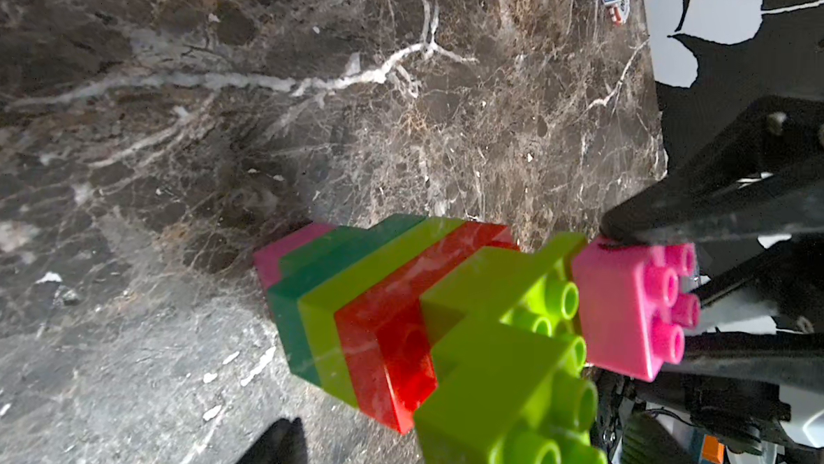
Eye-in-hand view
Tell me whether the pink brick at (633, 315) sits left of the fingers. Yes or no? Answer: No.
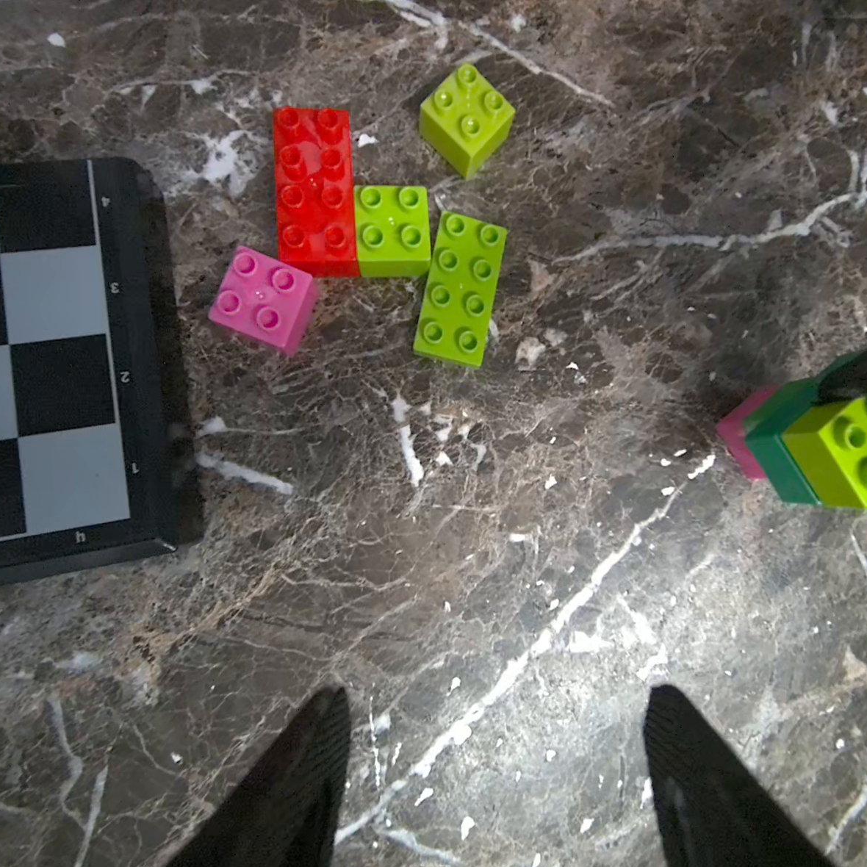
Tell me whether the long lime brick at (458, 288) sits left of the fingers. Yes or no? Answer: Yes.
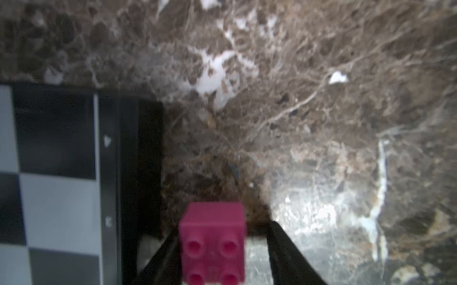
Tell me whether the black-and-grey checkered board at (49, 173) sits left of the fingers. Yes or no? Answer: Yes.
